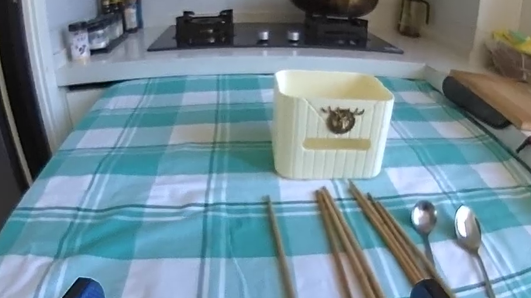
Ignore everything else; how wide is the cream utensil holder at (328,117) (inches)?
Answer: Maybe 6.2 in.
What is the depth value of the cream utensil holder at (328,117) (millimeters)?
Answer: It's roughly 452 mm from the lens.
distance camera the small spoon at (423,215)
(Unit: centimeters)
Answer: Approximately 41.3 cm.
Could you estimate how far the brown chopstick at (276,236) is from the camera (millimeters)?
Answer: 406 mm.
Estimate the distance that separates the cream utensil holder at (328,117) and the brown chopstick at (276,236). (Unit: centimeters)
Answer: About 16.6 cm, straight-line.
